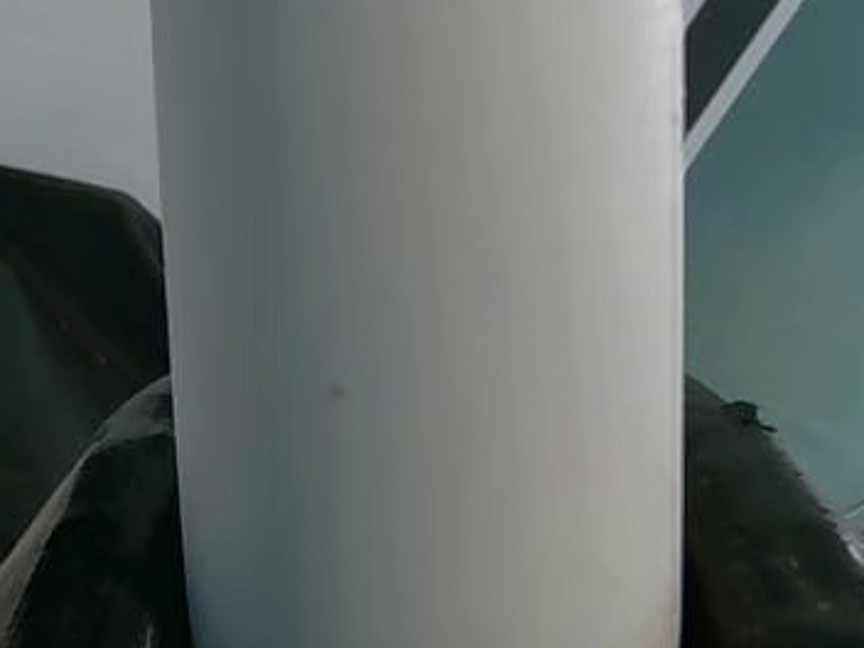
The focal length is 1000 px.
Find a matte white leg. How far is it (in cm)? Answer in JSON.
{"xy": [420, 327], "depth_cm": 5.5}
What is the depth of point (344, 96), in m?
0.055
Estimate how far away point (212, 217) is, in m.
0.059
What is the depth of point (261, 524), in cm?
5.9
